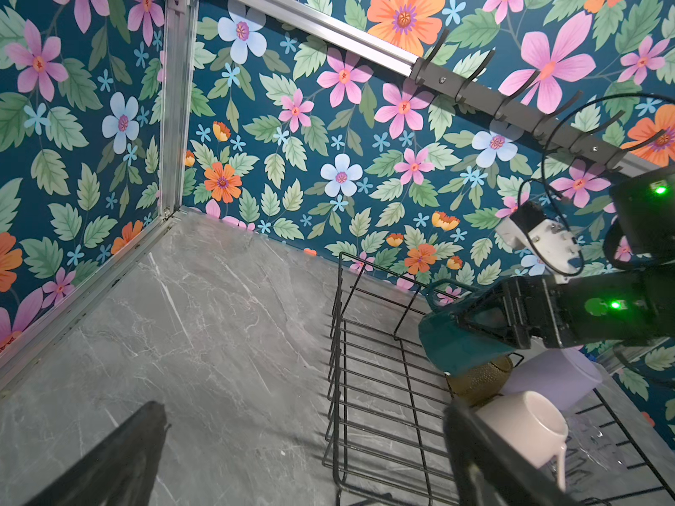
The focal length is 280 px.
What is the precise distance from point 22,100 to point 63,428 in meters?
0.326

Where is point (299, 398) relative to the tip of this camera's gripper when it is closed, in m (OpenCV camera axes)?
(-0.044, 0.140, 0.300)

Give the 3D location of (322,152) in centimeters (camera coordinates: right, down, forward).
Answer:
(-3.6, -19.6, 59.0)

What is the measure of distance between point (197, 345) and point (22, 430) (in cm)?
18.3

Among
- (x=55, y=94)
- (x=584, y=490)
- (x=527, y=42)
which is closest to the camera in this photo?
(x=55, y=94)

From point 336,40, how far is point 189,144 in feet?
1.155

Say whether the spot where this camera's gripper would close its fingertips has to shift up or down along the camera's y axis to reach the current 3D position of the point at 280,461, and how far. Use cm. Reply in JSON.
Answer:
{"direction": "down", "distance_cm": 17.8}

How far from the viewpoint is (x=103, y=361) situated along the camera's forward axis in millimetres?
318

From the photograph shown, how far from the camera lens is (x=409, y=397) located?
18.67 inches

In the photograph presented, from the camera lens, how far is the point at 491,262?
71.9cm

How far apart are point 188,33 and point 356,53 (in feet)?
0.968

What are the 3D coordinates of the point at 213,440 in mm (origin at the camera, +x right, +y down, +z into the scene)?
(-144, 203, 309)

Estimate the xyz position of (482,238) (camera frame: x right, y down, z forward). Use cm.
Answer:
(32.6, -3.0, 68.9)

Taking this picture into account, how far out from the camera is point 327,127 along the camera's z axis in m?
0.565

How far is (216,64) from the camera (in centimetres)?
50.7

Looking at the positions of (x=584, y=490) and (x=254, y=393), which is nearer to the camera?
(x=254, y=393)

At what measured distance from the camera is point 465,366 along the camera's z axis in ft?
1.222

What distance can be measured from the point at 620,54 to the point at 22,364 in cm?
94.0

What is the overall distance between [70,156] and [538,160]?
2.605 ft

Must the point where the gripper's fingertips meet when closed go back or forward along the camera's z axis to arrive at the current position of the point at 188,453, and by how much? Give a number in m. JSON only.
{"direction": "forward", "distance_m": 0.197}

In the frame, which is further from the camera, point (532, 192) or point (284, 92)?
point (532, 192)

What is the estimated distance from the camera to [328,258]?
28.16 inches

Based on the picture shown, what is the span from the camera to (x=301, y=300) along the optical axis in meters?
0.540

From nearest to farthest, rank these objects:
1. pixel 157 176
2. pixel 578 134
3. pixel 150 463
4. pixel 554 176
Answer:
1. pixel 150 463
2. pixel 578 134
3. pixel 157 176
4. pixel 554 176

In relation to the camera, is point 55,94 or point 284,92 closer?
point 55,94

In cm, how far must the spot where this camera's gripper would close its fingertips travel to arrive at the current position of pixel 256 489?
28.7

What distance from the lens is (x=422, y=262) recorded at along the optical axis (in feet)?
2.369
